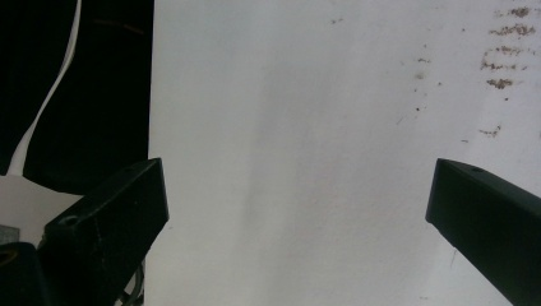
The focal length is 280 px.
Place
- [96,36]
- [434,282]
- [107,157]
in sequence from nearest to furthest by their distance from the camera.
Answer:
1. [434,282]
2. [96,36]
3. [107,157]

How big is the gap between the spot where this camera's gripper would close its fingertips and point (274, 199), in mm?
96

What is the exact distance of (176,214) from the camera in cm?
20.8

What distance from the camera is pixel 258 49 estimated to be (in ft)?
0.610

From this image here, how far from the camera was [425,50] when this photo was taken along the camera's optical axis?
0.599 feet

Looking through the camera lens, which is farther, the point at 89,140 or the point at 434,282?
the point at 89,140

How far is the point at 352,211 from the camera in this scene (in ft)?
0.671

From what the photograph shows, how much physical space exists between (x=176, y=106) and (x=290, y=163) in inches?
3.54

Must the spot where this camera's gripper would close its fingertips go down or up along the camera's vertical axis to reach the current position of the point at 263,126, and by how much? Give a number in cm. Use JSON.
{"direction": "up", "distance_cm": 2.7}

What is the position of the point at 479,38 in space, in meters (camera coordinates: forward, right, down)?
(0.180, 0.138, -0.075)

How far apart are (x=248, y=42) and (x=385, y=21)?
0.300 feet

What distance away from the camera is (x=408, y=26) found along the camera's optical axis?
0.591 ft

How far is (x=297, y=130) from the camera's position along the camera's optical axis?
0.195 meters

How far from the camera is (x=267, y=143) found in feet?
0.647

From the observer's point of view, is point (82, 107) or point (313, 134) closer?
point (313, 134)

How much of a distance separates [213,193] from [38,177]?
0.673 ft

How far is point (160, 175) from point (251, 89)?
0.113 metres

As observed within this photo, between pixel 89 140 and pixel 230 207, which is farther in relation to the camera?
pixel 89 140

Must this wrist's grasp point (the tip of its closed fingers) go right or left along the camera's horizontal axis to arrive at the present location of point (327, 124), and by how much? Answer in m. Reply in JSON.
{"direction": "right", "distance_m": 0.031}

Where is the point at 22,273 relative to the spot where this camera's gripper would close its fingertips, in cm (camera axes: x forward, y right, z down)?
(-6.3, -5.4, 1.3)

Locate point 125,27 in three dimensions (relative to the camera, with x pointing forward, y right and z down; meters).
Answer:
(0.255, -0.133, -0.117)

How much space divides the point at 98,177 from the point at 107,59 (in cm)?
11.7

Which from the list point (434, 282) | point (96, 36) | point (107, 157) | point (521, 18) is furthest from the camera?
point (107, 157)

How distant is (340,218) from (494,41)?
0.157 m

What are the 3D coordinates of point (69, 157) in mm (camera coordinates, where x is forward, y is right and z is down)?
(270, -196, 4)

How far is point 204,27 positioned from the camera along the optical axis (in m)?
0.184

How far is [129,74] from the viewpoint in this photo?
26.2 centimetres
